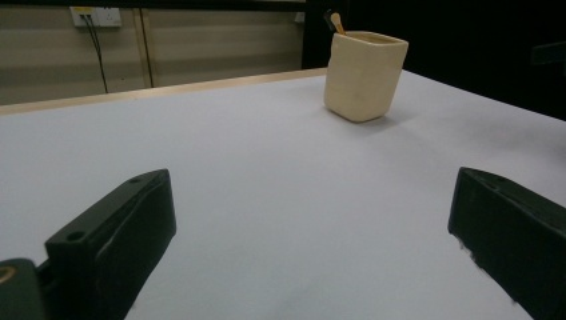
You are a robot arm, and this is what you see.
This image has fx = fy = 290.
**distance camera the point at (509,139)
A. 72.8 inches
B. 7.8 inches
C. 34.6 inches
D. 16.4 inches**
D. 16.4 inches

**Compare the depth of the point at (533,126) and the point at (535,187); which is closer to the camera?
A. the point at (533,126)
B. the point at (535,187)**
B. the point at (535,187)

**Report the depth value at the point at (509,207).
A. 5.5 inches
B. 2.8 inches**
B. 2.8 inches

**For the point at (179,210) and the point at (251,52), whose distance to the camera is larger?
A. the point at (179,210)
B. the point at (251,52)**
B. the point at (251,52)

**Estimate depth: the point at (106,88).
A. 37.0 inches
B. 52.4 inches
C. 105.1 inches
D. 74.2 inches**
B. 52.4 inches

